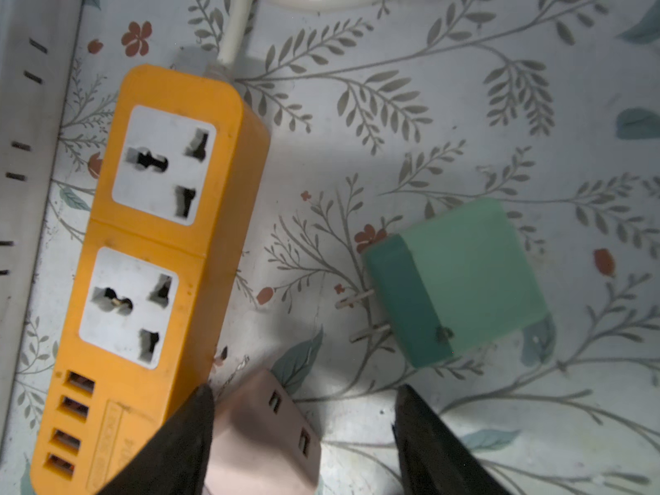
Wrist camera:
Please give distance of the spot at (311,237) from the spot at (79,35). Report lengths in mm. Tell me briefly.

The spot at (311,237) and the spot at (79,35) sit about 152 mm from each other.

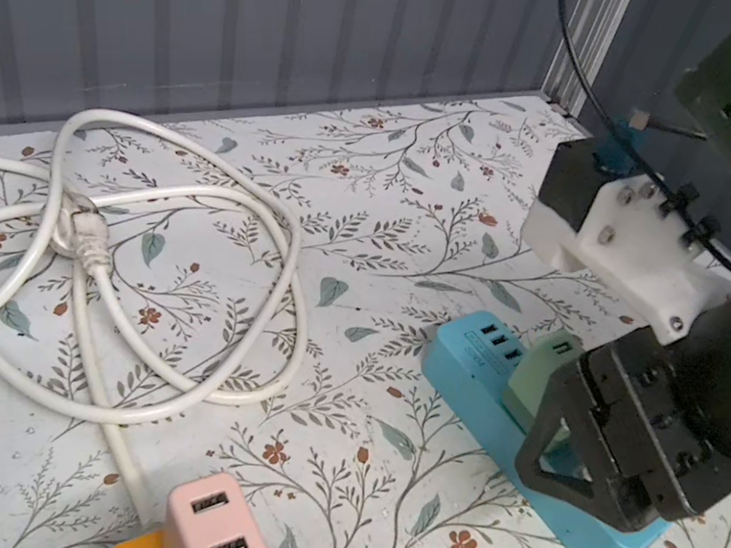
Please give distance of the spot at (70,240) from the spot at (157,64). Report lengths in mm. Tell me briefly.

The spot at (70,240) and the spot at (157,64) sit about 236 mm from each other.

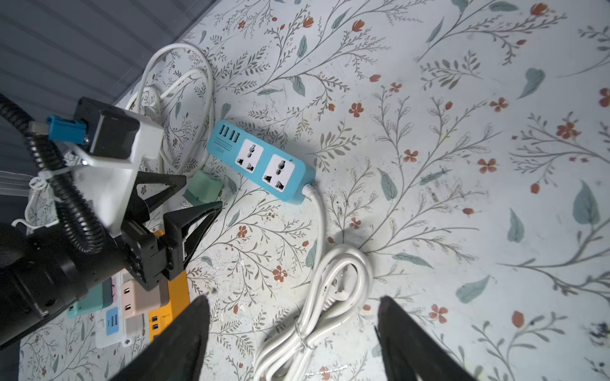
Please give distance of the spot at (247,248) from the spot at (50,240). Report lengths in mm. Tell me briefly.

The spot at (247,248) and the spot at (50,240) sit about 183 mm from each other.

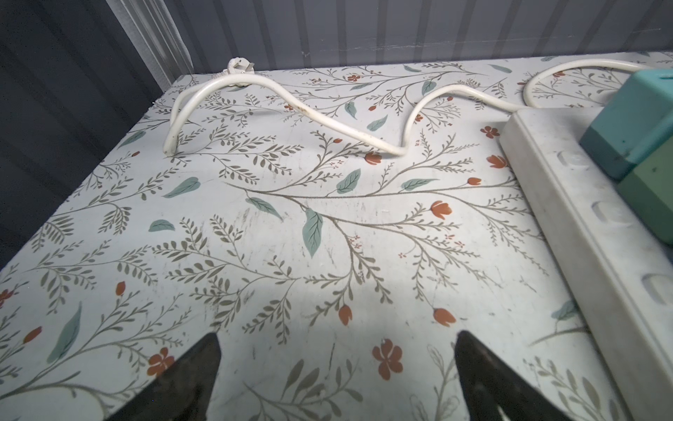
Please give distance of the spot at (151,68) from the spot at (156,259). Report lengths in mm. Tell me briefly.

The spot at (151,68) and the spot at (156,259) sit about 315 mm from each other.

